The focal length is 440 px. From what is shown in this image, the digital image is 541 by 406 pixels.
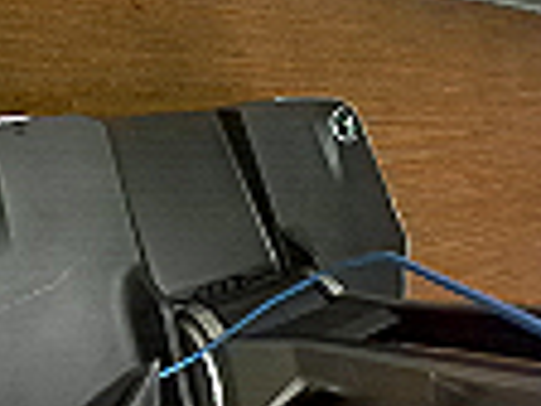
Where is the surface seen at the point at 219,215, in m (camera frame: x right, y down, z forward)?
(-0.068, 0.016, 0.576)

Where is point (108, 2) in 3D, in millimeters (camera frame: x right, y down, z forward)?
(-291, -362, 759)

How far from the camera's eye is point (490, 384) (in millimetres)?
213

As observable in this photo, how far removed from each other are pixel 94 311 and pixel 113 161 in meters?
0.168

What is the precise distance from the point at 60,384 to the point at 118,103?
0.397m

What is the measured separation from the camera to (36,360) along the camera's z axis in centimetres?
39.9

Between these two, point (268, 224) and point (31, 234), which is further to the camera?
point (268, 224)

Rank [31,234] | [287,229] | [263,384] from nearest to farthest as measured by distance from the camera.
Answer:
[263,384] → [31,234] → [287,229]

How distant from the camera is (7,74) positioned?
0.595 m

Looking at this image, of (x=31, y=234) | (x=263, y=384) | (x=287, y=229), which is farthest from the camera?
(x=287, y=229)

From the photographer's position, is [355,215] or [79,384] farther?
[355,215]

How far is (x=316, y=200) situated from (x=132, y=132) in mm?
271

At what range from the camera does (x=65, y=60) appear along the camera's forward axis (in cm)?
67.5

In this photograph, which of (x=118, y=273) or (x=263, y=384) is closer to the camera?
(x=263, y=384)

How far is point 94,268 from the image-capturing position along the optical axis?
442mm

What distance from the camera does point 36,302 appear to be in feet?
1.342

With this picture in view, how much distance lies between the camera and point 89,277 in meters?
0.437

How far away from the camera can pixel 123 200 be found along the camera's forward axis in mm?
477

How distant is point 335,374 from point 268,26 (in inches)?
28.20

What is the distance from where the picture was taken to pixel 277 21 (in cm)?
87.0

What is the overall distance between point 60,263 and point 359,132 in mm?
493

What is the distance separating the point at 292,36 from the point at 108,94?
0.403 m

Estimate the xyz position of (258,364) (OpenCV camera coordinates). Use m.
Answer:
(-0.010, 0.131, 0.356)
